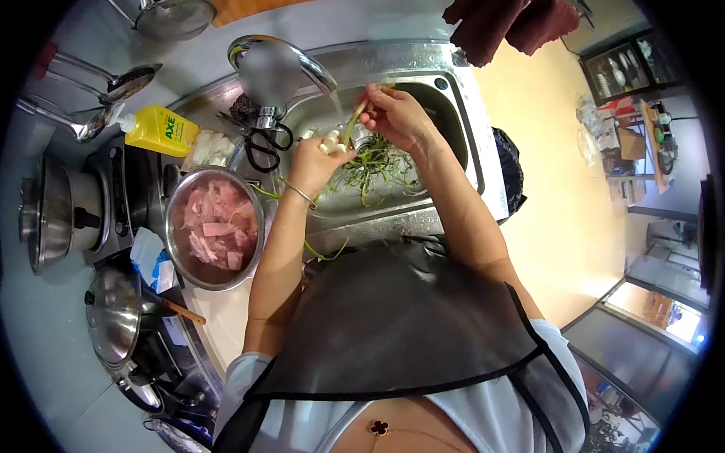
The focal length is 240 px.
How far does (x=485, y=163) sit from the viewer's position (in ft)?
1.750

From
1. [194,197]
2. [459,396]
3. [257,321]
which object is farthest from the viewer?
[194,197]

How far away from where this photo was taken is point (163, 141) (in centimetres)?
33.3

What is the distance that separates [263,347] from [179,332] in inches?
20.54

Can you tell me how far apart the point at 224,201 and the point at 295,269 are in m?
0.251

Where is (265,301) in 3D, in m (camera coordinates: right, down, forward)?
(-0.133, 0.102, 0.294)

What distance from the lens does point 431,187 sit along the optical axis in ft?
1.001

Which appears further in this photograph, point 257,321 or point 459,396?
point 257,321

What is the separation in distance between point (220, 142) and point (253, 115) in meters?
0.101

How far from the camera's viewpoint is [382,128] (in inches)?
12.63

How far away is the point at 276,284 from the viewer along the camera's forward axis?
29.7cm

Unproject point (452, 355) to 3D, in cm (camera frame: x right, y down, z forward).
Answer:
(7.7, 10.8, 16.9)

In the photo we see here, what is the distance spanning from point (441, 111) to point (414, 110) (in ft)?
1.305

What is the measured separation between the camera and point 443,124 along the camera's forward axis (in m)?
0.601

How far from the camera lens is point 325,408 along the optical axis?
0.146 meters

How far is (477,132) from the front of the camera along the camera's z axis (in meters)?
0.529

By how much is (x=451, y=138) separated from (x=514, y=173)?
55.3 cm

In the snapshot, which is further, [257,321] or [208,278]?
[208,278]

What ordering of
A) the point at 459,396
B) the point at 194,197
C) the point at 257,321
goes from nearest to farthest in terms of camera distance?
the point at 459,396, the point at 257,321, the point at 194,197

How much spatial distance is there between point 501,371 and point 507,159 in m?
1.025

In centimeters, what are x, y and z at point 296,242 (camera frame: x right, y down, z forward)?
(-8.8, 2.1, 30.8)

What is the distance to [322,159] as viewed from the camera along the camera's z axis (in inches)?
12.45
